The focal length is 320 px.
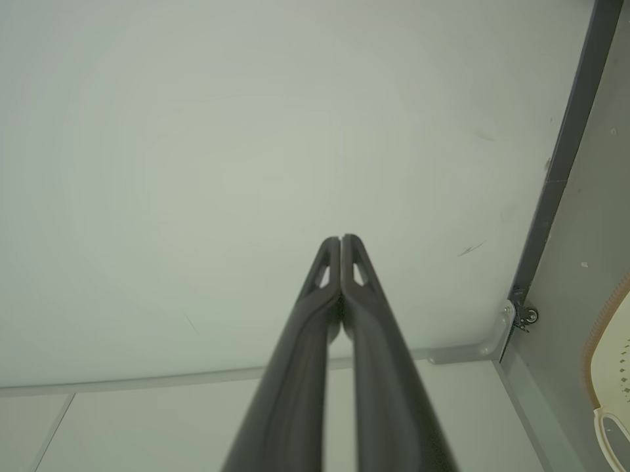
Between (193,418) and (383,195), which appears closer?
(383,195)

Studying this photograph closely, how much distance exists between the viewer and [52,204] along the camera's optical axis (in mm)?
584

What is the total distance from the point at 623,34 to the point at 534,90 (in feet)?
0.430

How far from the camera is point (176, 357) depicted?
0.852 m

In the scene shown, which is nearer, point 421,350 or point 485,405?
point 485,405

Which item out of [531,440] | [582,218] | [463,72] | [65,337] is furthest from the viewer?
[65,337]

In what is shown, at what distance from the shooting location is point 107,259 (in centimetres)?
66.0

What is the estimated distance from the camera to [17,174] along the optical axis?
1.799 ft

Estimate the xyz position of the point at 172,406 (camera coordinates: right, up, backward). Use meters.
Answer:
(-0.357, -0.431, -0.817)

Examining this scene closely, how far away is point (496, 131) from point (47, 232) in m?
0.836

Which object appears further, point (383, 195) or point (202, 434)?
point (202, 434)

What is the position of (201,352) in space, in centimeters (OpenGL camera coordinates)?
(-29.4, -30.2, -84.6)

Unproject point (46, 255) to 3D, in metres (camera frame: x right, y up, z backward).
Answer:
(-0.537, -0.040, -0.648)

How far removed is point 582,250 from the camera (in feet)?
1.875

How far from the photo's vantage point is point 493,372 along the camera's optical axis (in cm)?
80.0

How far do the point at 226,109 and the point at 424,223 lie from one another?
0.417 m

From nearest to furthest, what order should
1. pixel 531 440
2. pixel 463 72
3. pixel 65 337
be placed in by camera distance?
pixel 463 72 → pixel 531 440 → pixel 65 337

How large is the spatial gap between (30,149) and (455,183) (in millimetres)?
728

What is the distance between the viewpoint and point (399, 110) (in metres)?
0.509

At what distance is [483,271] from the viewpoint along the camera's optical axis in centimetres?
72.1

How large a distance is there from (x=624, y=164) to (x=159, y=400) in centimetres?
108.4

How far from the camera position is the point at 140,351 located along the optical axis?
83.3 centimetres

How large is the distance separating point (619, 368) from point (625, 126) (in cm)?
34.9
